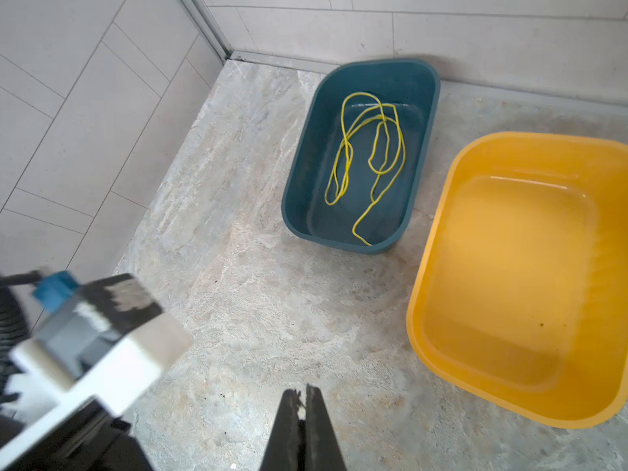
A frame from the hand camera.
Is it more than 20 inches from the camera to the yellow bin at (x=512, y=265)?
no

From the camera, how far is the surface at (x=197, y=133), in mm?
559 millimetres

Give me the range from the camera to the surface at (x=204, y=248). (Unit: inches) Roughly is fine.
18 inches

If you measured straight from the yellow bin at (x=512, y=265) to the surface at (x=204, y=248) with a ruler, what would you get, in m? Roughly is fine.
0.45 metres

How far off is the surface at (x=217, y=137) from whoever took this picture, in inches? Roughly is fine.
21 inches

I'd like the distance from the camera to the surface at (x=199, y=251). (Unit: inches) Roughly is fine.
18 inches

